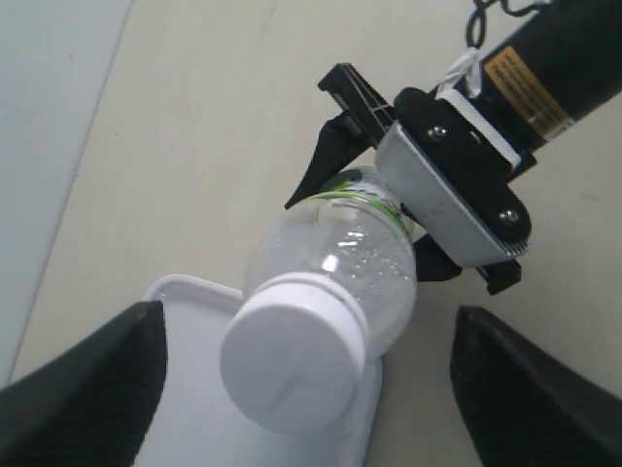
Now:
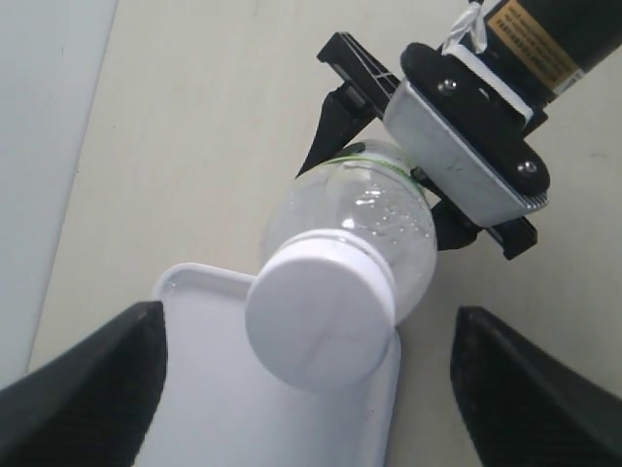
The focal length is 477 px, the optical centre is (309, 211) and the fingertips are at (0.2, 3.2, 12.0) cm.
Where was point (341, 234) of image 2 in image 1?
[319, 280]
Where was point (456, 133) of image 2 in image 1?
[442, 178]
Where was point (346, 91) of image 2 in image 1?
[344, 120]
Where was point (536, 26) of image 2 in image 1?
[530, 75]
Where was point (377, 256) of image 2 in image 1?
[352, 303]
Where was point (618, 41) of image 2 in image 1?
[608, 94]
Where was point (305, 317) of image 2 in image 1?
[277, 362]
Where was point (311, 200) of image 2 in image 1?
[297, 238]
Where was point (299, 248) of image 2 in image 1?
[276, 294]
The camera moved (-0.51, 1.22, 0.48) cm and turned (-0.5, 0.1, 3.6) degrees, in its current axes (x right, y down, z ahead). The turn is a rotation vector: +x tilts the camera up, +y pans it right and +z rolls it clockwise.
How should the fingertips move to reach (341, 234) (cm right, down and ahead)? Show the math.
Same point in image 1: (319, 280)
Lens distortion: small
Without the rotation = (319, 280) rotated by (0.5, -0.1, -3.6) degrees = (322, 275)
Parallax in y = 275 - 234 = 41 px
Pixels from centre = 275 - 211 = 64 px
Depth = (focal length × move down - pixels from centre × move ahead) / parallax = (477 × 1.22 - 64 × 0.48) / 41 = (581.94 - 30.72) / 41 = 551.22 / 41 = 13.4 cm
Right of the camera = (x - centre x) × depth / focal length = (341 - 309) × 13.4 / 477 = 0.9 cm
Down from the camera = (y - centre y) × depth / focal length = (234 - 211) × 13.4 / 477 = 0.6 cm
Offset = (right, down, depth) - fingertips = (0.9, 0.6, 13.4) - (0.2, 3.2, 12.0) = (0.7, -2.6, 1.4) cm
Between the fingers? no
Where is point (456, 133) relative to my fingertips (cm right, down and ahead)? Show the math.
Same point in image 1: (442, 178)
Lens distortion: small
Without the rotation = (442, 178) rotated by (0.5, -0.1, -3.6) degrees = (439, 166)
Parallax in y = 166 - 133 = 33 px
Pixels from centre = 166 - 211 = -45 px
Depth = (focal length × move down - pixels from centre × move ahead) / parallax = (477 × 1.22 - (-45) × 0.48) / 33 = (581.94 - (-21.6)) / 33 = 603.54 / 33 = 18.3 cm
Right of the camera = (x - centre x) × depth / focal length = (456 - 309) × 18.3 / 477 = 5.6 cm
Down from the camera = (y - centre y) × depth / focal length = (133 - 211) × 18.3 / 477 = -3.0 cm
Offset = (right, down, depth) - fingertips = (5.6, -3.0, 18.3) - (0.2, 3.2, 12.0) = (5.4, -6.2, 6.3) cm
Between the fingers? no
